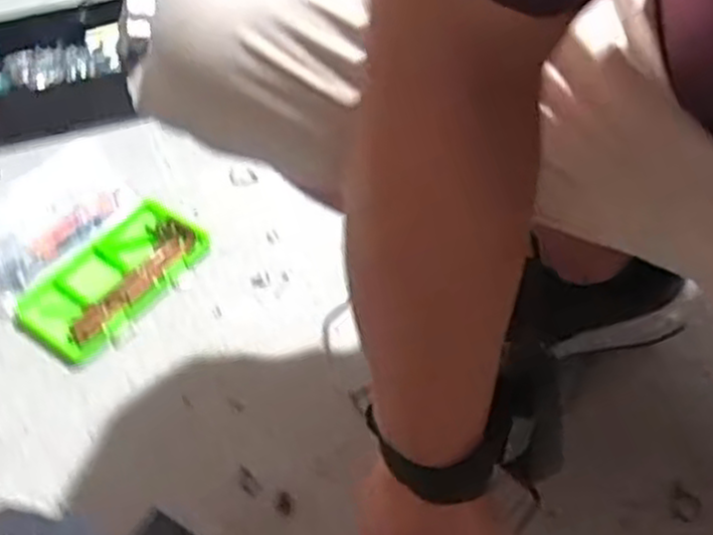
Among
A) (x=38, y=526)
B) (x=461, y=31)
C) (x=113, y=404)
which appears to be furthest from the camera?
(x=113, y=404)

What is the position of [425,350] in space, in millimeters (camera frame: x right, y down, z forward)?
(33, 40, 387)

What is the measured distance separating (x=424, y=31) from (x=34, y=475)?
0.532m

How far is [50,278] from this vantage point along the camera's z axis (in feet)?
2.548

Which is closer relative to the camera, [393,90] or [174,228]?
[393,90]

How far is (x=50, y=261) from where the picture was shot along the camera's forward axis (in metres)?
0.811

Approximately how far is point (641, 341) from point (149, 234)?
0.493m

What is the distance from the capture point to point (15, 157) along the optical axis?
0.909m

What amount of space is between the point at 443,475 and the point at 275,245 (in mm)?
458

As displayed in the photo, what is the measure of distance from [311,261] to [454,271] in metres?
0.434

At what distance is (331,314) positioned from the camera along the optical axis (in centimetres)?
76.4

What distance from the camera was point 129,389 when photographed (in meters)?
0.698

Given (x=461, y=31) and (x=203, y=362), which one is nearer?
(x=461, y=31)

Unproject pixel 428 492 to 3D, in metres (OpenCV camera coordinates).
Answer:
(0.035, 0.111, 0.397)

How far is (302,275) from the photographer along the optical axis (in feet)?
2.620

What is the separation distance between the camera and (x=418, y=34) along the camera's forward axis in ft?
1.078

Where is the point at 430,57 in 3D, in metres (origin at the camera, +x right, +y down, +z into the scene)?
(0.031, -0.090, 0.335)

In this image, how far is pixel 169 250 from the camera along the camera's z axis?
806 mm

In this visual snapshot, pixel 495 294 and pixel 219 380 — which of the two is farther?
pixel 219 380

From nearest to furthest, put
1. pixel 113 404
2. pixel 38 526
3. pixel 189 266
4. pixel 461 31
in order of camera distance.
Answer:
pixel 461 31, pixel 38 526, pixel 113 404, pixel 189 266

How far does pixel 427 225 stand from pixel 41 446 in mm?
466

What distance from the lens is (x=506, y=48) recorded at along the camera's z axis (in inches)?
13.30

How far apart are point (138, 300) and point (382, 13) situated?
0.513 meters
